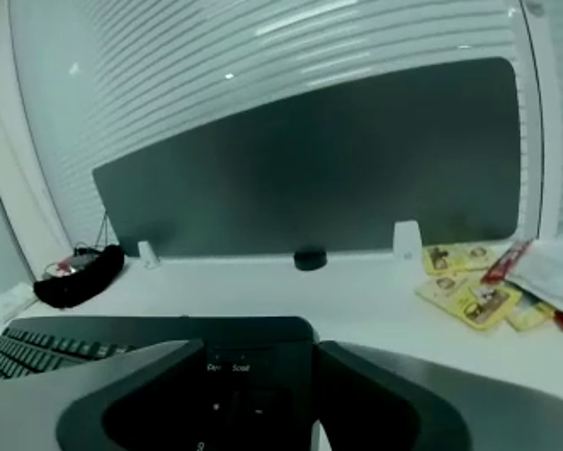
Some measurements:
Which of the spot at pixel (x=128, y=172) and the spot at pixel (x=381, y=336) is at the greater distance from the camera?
spot at pixel (x=128, y=172)
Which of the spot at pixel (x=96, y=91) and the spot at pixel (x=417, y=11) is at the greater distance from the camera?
spot at pixel (x=96, y=91)
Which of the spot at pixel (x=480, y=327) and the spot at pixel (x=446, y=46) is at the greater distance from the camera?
spot at pixel (x=446, y=46)
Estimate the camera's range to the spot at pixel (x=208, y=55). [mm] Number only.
372
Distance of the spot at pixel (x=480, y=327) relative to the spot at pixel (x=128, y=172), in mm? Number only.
602
